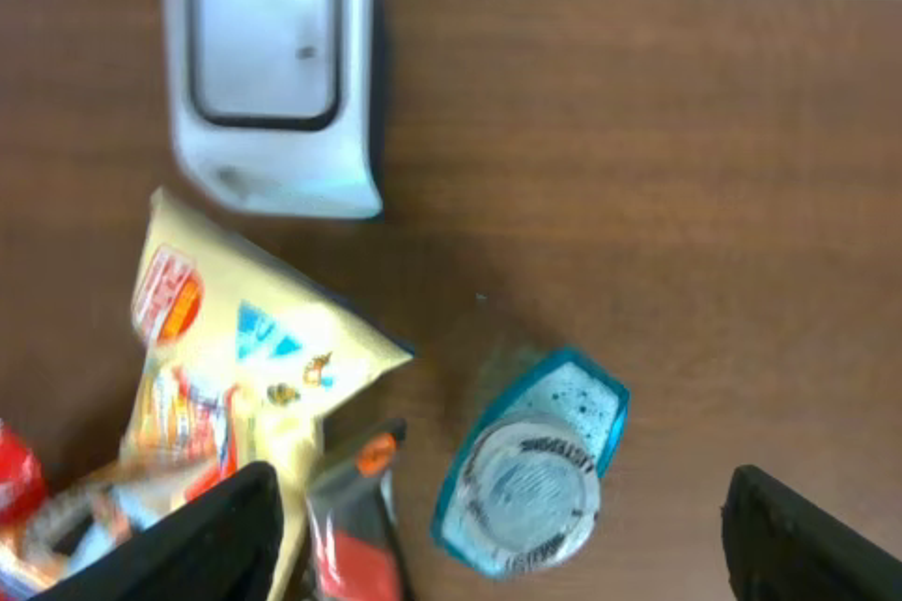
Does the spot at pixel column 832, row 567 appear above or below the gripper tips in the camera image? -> below
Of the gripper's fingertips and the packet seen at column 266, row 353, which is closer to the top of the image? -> the packet seen at column 266, row 353
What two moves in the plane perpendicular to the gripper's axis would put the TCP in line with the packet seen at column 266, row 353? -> 3.9 in to the left, 2.6 in down
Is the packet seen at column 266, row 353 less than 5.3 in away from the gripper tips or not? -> no
